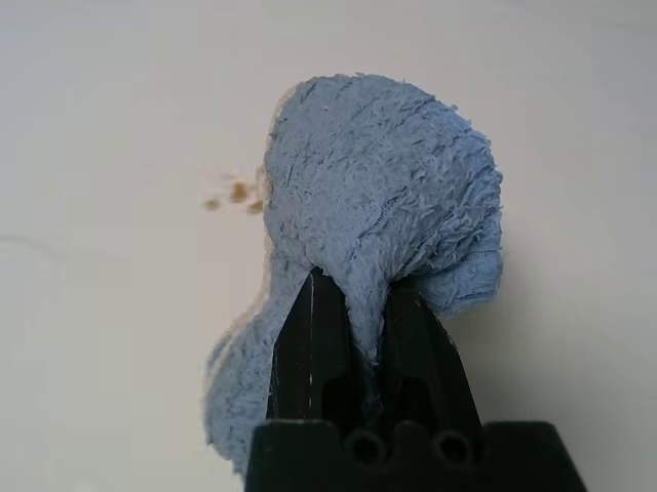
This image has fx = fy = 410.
Assess if the rag at (379, 196) is at a larger distance from the camera than the point at (443, 395). yes
Assess if the point at (323, 122) is at a larger distance from the camera than the point at (373, 384). yes
Assess if the point at (431, 323) is at a larger distance from the camera than the point at (304, 137). no
Assess if the point at (473, 144) is at a larger distance from the camera than the point at (256, 136). no
For the log: distance between the point at (431, 323) and the rag at (379, 196)? (in cm) A rough figure will do. 3
